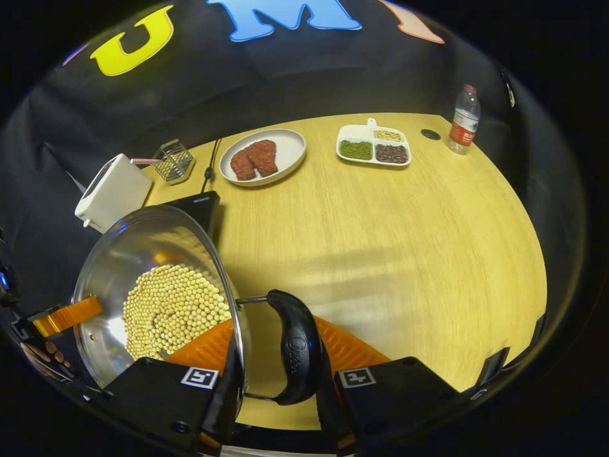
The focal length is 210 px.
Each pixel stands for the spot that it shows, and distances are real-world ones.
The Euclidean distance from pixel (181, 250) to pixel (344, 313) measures 0.215 m.
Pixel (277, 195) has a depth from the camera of 0.373 m.
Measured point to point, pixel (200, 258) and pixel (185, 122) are 0.563 m apart.
